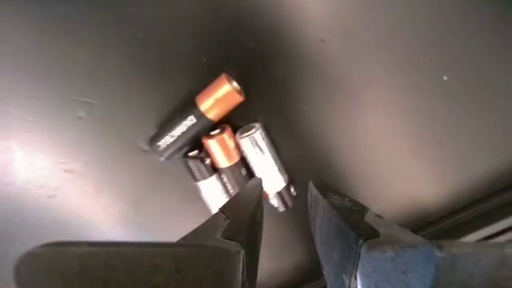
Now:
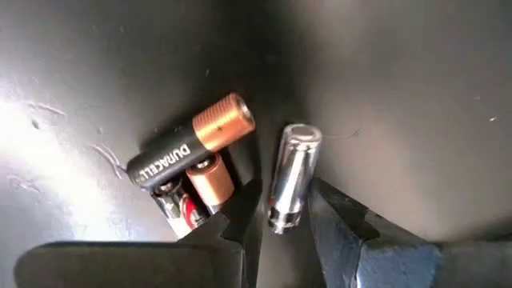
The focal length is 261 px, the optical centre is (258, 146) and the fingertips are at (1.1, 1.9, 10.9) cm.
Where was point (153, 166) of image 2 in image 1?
[167, 137]
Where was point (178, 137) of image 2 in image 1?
[186, 111]
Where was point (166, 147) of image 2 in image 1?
[177, 120]
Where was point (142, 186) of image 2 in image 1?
[161, 156]
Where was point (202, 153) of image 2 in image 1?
[206, 121]
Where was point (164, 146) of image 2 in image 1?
[176, 120]
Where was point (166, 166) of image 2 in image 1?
[178, 134]
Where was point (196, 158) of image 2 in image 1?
[204, 126]
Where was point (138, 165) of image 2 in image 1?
[156, 138]
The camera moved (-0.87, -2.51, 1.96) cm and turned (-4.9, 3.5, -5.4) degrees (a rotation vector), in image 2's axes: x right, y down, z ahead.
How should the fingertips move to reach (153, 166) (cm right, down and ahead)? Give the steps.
In image 1: (167, 137)
Lens distortion: small
Corrected for the turn = (167, 137) rotated by (4.9, -3.5, 5.4) degrees = (150, 104)
Parallax in y = 104 − 166 = -62 px
Pixels from centre = 104 − 146 = -42 px
Depth = (focal length × move down − pixels from centre × move ahead) ÷ parallax = (261 × (-2.51) − (-42) × 1.96) ÷ (-62) = (-655.11 − (-82.32)) ÷ (-62) = -572.79 ÷ (-62) = 9.2 cm
Right of the camera = (x − centre x) × depth ÷ focal length = (153 − 258) × 9.2 ÷ 261 = -3.7 cm
Down from the camera = (y − centre y) × depth ÷ focal length = (166 − 146) × 9.2 ÷ 261 = 0.7 cm
From the fingertips = (right, down, depth) − fingertips = (-3.7, 0.7, 9.2) − (1.1, 1.9, 10.9) = (-4.8, -1.2, -1.7) cm
Would closing now pinch that exact spot? maybe
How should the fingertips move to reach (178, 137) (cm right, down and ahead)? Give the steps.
In image 1: (186, 111)
Lens distortion: small
Corrected for the turn = (186, 111) rotated by (4.9, -3.5, 5.4) degrees = (172, 79)
Parallax in y = 79 − 137 = -58 px
Pixels from centre = 79 − 146 = -67 px
Depth = (focal length × move down − pixels from centre × move ahead) ÷ parallax = (261 × (-2.51) − (-67) × 1.96) ÷ (-58) = (-655.11 − (-131.32)) ÷ (-58) = -523.79 ÷ (-58) = 9.0 cm
Right of the camera = (x − centre x) × depth ÷ focal length = (178 − 258) × 9.0 ÷ 261 = -2.8 cm
Down from the camera = (y − centre y) × depth ÷ focal length = (137 − 146) × 9.0 ÷ 261 = -0.3 cm
From the fingertips = (right, down, depth) − fingertips = (-2.8, -0.3, 9.0) − (1.1, 1.9, 10.9) = (-3.9, -2.2, -1.9) cm
Would closing now pinch that exact spot? no
